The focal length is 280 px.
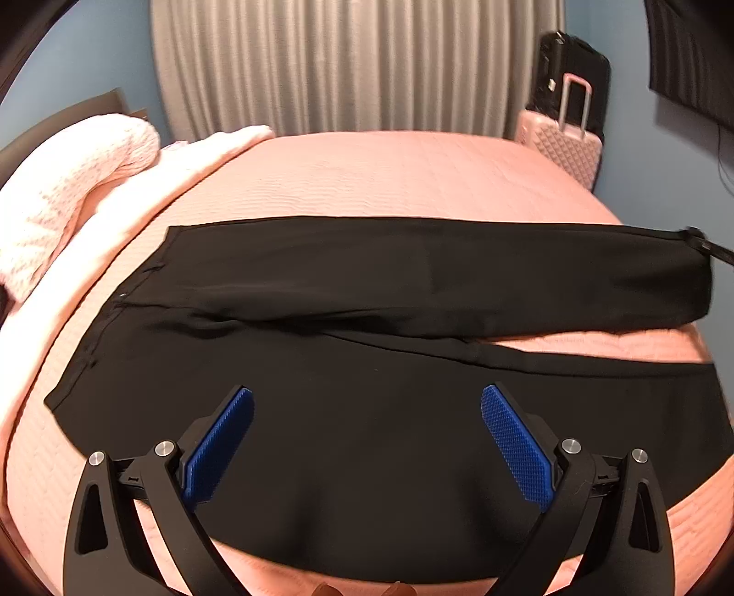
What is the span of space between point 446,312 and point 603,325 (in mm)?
206

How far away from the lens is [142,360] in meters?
0.230

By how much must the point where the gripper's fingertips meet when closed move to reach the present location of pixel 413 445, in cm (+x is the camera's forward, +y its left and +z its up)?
(5.2, -3.1, -6.4)

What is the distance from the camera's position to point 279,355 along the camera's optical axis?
24.0 cm

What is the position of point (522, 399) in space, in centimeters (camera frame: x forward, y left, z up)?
(20.2, -12.8, -7.7)

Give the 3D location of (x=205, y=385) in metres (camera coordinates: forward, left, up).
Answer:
(0.216, 0.146, -0.071)

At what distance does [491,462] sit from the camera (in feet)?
0.543

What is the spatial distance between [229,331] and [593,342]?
393 mm

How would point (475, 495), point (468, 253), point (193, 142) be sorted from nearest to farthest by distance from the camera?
1. point (475, 495)
2. point (468, 253)
3. point (193, 142)

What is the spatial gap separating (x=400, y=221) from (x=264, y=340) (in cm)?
25.7

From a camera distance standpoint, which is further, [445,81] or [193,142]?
[193,142]

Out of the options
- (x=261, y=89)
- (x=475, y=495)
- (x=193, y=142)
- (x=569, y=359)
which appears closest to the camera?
(x=475, y=495)

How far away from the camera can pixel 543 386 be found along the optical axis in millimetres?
209

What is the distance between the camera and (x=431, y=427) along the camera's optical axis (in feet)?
0.626

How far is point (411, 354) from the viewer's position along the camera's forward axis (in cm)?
23.8

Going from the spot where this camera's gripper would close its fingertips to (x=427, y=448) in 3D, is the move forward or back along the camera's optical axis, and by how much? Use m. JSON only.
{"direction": "forward", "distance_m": 0.049}

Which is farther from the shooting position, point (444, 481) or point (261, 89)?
point (261, 89)

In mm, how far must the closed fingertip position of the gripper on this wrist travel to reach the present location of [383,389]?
91

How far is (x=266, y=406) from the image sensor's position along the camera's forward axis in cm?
20.5

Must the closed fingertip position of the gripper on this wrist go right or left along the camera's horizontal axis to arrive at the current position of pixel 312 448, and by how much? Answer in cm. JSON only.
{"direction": "left", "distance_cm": 4.0}

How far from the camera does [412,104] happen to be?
1.195 metres

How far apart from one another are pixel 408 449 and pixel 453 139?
3.339ft

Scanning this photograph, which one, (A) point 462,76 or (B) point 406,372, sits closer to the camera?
(B) point 406,372

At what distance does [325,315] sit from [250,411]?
160mm

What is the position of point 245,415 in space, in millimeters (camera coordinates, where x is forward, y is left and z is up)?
(100, 50, -44)

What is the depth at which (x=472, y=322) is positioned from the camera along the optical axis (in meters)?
0.255

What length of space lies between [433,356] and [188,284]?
316 millimetres
